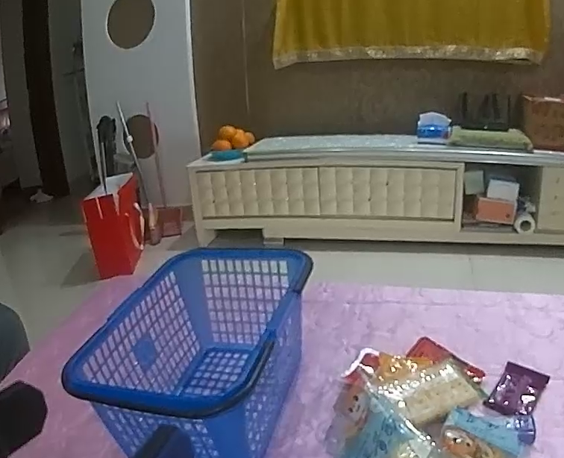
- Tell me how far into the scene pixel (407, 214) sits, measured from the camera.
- 67.5 in
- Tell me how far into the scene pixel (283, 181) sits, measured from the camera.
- 70.3 in
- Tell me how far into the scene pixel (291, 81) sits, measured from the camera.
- 78.1 in
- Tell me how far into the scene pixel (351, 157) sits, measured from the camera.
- 66.3 in
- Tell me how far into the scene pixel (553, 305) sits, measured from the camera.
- 22.0 in
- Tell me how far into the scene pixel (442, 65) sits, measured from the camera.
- 69.7 in
